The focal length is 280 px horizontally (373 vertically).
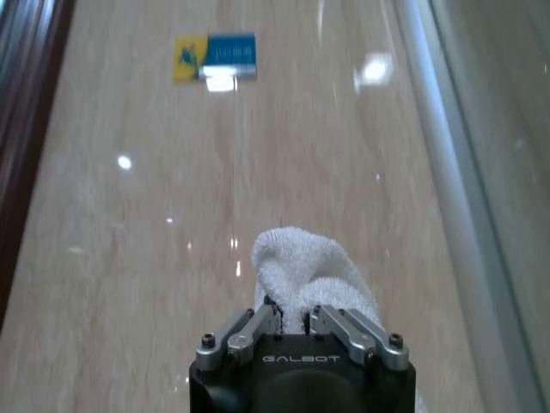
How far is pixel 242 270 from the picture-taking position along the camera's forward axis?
338 mm

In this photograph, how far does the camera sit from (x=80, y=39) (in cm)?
46.4

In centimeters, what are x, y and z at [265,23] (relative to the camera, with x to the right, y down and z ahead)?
(-2.4, -24.9, 49.4)

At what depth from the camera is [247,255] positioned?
1.130 ft

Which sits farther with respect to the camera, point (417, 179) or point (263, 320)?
point (417, 179)

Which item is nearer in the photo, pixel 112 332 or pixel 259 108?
pixel 112 332

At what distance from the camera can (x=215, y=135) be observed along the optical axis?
40.2 cm

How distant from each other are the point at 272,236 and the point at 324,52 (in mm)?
357

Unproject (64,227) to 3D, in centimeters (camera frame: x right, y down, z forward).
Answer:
(-27.5, 1.8, 35.0)

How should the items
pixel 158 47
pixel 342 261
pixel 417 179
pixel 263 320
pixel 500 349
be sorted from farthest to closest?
pixel 158 47 > pixel 417 179 > pixel 500 349 > pixel 342 261 > pixel 263 320

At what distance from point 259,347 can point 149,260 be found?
0.834 feet

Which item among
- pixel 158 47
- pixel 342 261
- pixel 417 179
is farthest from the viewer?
pixel 158 47

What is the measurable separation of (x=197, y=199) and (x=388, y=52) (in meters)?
0.372

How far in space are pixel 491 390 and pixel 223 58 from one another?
49.5cm

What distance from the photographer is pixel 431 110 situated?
0.428m

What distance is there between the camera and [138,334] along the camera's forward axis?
31.2cm

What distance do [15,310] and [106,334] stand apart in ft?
0.370

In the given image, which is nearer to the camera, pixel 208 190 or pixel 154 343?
pixel 154 343

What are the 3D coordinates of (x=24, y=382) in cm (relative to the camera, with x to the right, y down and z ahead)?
(-27.3, 14.0, 29.4)

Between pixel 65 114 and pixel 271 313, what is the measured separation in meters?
0.434

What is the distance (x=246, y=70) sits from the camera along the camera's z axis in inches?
17.72

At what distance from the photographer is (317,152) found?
1.294 ft

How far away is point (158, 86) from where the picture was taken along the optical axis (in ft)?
1.413
